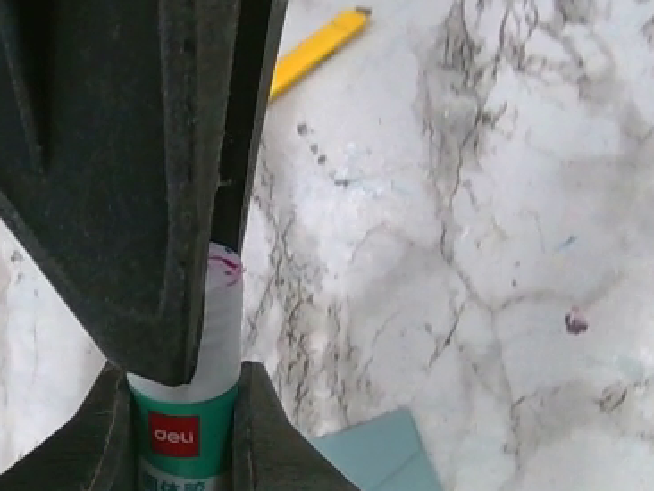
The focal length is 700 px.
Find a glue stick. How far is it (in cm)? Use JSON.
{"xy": [181, 420], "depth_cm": 11.6}
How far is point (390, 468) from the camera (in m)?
0.301
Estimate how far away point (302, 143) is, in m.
0.352
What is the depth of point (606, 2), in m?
0.329
